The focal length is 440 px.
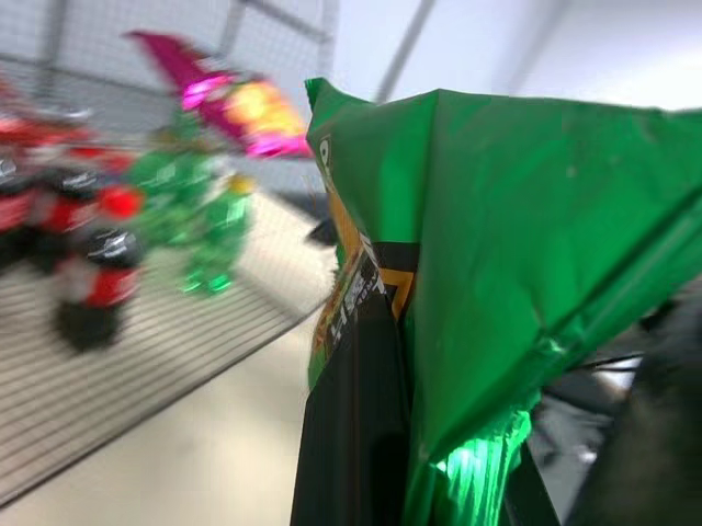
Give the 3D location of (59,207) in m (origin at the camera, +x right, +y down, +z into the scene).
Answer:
(-0.272, -0.055, 0.398)

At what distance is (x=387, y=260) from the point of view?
88 millimetres

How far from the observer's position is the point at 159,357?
16.68 inches

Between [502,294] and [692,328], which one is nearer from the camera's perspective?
[502,294]

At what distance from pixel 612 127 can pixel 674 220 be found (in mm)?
19

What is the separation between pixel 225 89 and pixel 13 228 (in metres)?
0.24

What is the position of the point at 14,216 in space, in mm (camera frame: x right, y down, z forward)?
(-297, -44, 377)

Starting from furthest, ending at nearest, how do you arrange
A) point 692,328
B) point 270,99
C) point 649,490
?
point 270,99, point 692,328, point 649,490

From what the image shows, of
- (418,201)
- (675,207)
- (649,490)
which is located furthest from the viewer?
(649,490)

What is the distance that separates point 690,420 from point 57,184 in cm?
49.7

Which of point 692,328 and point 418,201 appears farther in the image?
point 692,328

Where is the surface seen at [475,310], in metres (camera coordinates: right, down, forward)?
(0.020, 0.007, 0.070)

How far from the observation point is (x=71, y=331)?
36.3 cm

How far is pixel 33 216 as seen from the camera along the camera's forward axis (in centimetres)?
39.5

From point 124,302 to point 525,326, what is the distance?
15.19 inches

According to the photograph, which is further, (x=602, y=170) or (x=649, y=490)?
(x=649, y=490)

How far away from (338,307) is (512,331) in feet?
0.18

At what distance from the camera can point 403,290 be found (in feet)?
0.27

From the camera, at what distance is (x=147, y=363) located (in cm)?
41.1

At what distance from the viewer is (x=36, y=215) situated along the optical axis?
39.5 centimetres

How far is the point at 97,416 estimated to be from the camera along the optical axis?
342 millimetres

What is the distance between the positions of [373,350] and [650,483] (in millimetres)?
217

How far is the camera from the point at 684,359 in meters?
0.26
